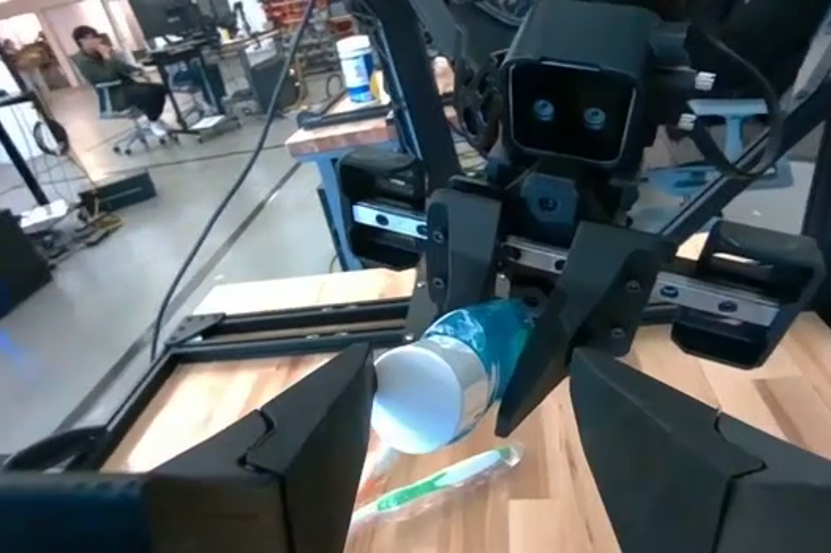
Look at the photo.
[INFO] Up/down (gripper camera) from the gripper axis to the toothbrush @ (422, 495): Down
[INFO] the toothbrush @ (422, 495) forward separation from the gripper tips along the gripper's axis: 0.230 meters
[INFO] the toothbrush @ (422, 495) left-right relation to gripper: Left
